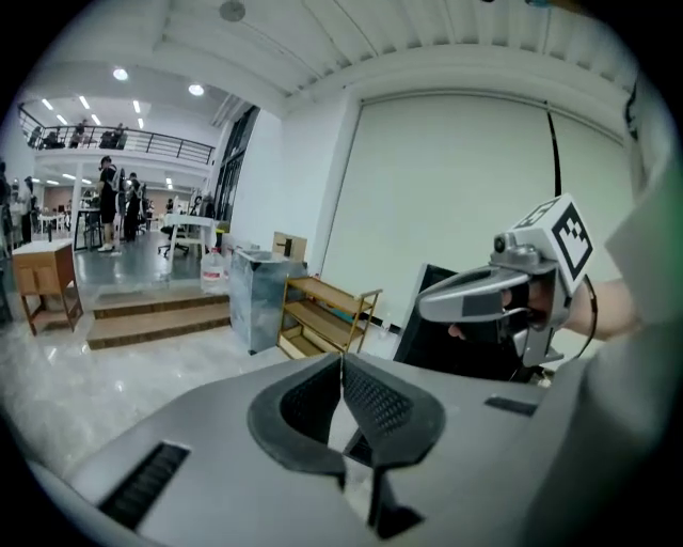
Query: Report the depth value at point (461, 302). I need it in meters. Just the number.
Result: 0.12
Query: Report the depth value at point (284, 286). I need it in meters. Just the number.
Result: 1.32
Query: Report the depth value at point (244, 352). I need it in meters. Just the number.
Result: 1.23
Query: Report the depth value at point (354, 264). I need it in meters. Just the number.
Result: 1.43
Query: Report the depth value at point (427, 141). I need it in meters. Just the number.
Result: 1.00
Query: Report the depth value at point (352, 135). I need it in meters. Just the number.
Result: 1.36
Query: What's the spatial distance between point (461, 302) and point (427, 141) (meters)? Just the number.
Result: 1.51
